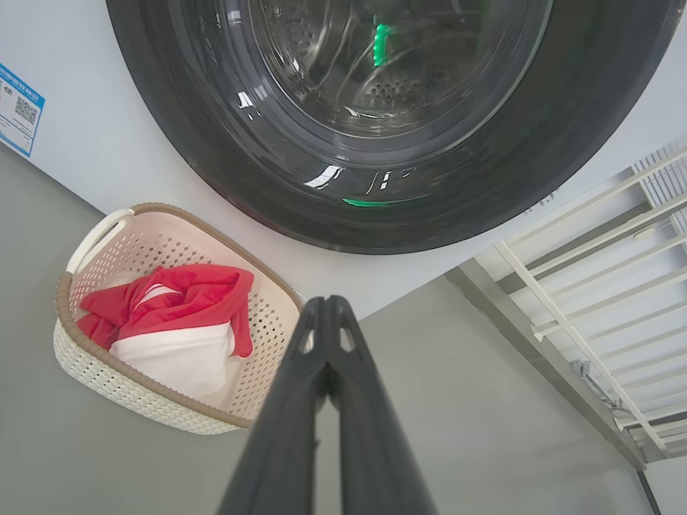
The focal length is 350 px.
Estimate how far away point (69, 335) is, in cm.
35.2
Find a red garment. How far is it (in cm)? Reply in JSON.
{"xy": [203, 302], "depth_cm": 43.3}
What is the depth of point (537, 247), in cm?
157.5
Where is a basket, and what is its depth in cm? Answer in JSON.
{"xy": [149, 237], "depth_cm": 47.5}
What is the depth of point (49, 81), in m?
0.393
